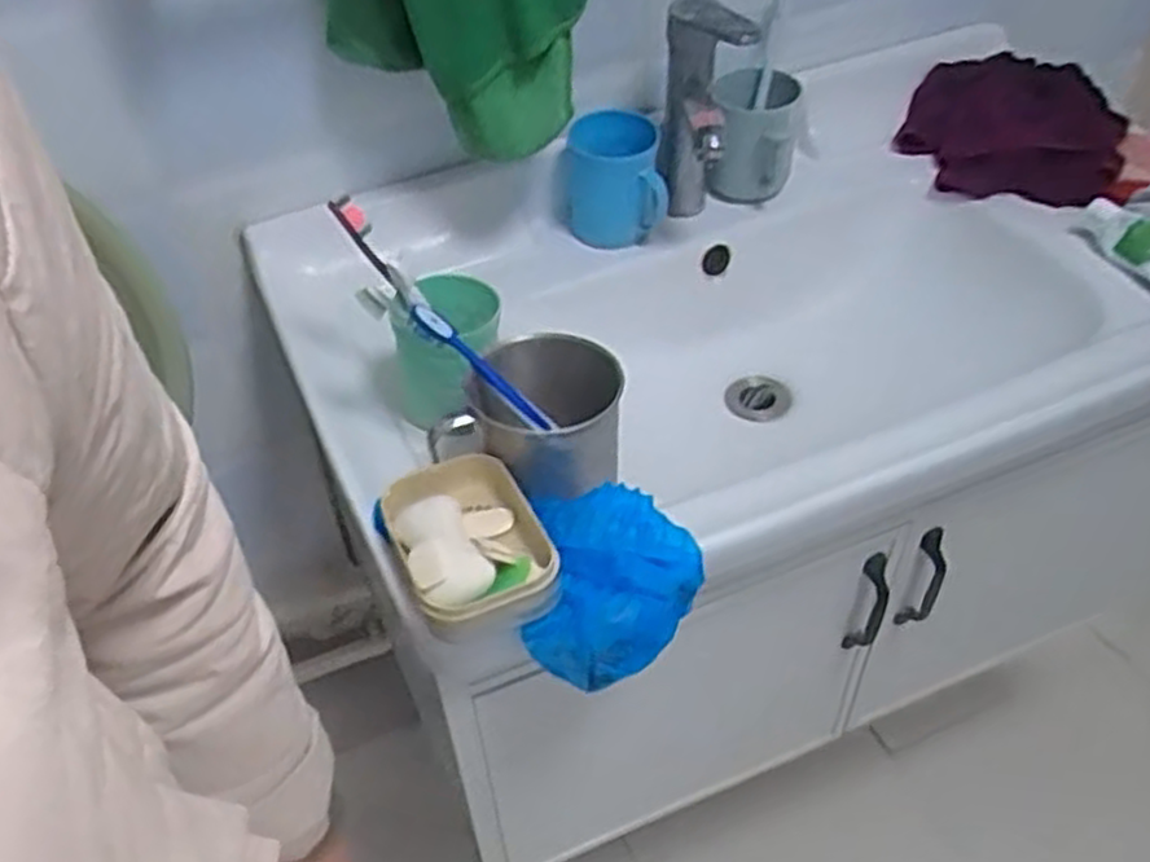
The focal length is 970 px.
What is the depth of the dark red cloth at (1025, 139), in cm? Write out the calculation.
Opposite edges: (896, 130), (1124, 163)
True span ≈ 21.5 cm
Span in pixels = √((1124 - 896)² + (163 - 130)²) = 230 px
Depth = focal length × true span / span in pixels = 970 × 21.5 / 230 = 90.7 cm
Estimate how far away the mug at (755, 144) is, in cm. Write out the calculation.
Opposite edges: (753, 67), (753, 205)
True span ≈ 12.3 cm
Span in pixels = 205 - 67 = 138 px
Depth = focal length × true span / span in pixels = 970 × 12.3 / 138 = 86.5 cm
